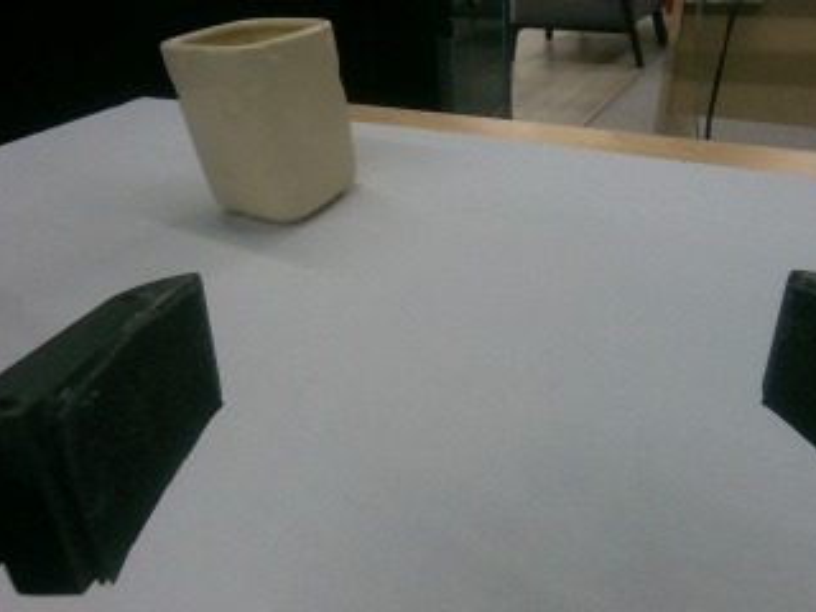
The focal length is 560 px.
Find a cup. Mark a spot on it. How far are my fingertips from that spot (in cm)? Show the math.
Where the fingertips would meet: at (494, 338), depth: about 11.2 cm
Cup: at (253, 67), depth: about 29.4 cm
Ahead = object depth - fingertip depth = 29.4 - 11.2 = 18.2 cm
Right of the fingertips: about -11.4 cm
Down from the fingertips: about -13.4 cm
Distance = sqrt(ahead^2 + right^2 + down^2) = sqrt(18.2^2 + (-11.4)^2 + (-13.4)^2) = 25.3 cm
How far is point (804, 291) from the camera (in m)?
0.082
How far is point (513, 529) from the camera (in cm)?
17.7
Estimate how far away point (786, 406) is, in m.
0.087
